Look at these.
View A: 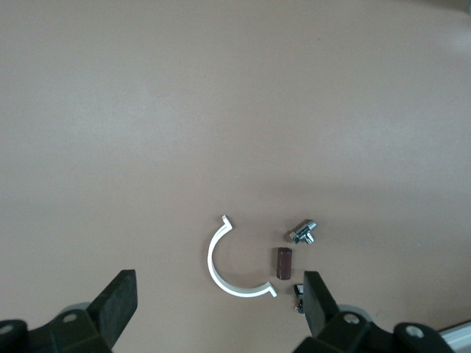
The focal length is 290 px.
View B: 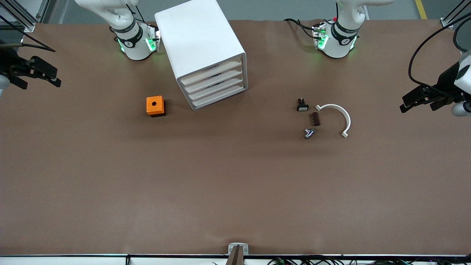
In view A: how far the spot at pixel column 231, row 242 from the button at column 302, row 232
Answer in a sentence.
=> It's about 15 cm.
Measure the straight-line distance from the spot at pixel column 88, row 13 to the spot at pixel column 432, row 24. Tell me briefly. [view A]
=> 68 cm
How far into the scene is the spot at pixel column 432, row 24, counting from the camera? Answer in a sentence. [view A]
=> I'd estimate 57 cm.
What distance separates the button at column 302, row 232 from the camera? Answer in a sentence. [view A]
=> It's roughly 58 cm from the lens.
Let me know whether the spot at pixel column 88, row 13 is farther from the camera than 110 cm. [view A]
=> Nope.
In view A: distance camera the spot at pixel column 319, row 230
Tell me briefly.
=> 60 cm.
